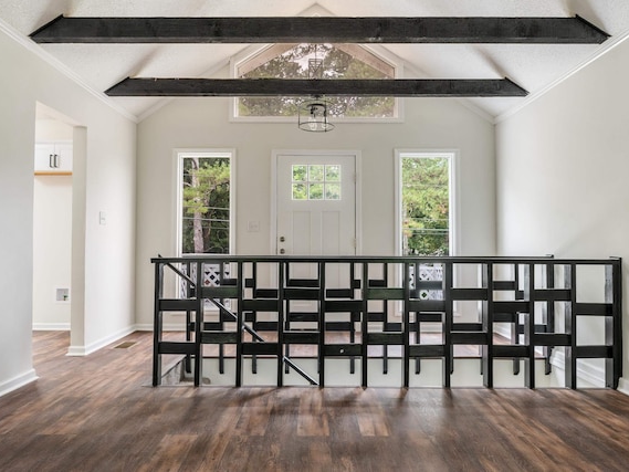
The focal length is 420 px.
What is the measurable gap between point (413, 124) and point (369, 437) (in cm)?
389

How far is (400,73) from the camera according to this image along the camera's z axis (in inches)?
200

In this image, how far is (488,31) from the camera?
293cm

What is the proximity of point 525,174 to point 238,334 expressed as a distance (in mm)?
3292

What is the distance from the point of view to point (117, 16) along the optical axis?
326 cm

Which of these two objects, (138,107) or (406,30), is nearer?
(406,30)

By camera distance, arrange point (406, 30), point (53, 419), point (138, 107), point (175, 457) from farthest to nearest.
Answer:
point (138, 107)
point (406, 30)
point (53, 419)
point (175, 457)

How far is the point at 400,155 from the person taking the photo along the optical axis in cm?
511

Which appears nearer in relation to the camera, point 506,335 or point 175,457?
point 175,457

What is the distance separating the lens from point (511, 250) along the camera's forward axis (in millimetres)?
4671

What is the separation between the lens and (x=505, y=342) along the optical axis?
14.9ft

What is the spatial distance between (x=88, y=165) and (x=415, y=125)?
357 centimetres

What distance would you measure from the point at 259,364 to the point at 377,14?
372cm

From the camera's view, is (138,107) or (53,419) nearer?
(53,419)

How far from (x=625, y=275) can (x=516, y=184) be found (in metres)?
1.84

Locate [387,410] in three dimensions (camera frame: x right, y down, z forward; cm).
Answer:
(44, 104, 252)

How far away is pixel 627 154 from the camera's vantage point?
2840mm

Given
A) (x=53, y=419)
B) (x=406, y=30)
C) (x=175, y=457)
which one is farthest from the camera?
(x=406, y=30)

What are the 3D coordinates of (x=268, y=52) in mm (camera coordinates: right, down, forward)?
(-558, -2215, 5122)

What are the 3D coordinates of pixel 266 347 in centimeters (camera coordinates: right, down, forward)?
(-33, 78, 295)

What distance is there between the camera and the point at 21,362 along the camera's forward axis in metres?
3.05

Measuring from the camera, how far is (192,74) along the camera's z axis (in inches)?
192

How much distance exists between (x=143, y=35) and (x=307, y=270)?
3037 mm
